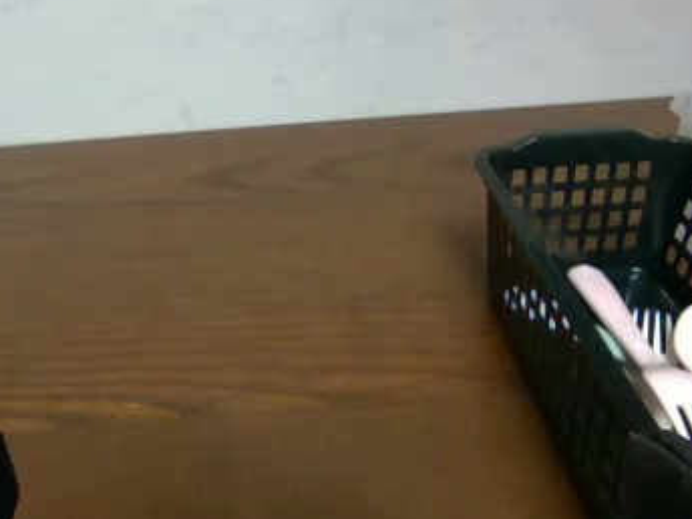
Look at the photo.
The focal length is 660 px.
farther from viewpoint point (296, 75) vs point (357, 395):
Point (296, 75).
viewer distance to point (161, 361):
35.2 centimetres.
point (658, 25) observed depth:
60.5 centimetres.
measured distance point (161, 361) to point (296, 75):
32.8 centimetres.
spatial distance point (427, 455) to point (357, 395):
4.8 centimetres.
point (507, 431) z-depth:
31.3 centimetres.
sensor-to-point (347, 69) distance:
59.0 centimetres.
